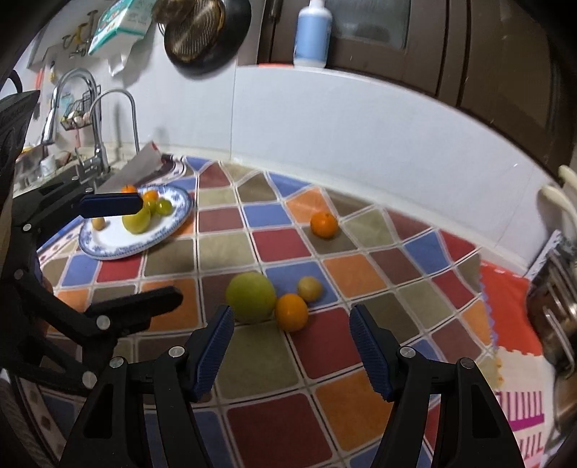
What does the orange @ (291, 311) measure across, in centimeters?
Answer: Roughly 3.1cm.
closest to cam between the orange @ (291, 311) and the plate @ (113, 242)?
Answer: Closer: the orange
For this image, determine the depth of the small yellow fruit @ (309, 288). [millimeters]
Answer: That's 228mm.
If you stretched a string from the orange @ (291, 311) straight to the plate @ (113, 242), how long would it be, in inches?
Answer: approx 11.2in
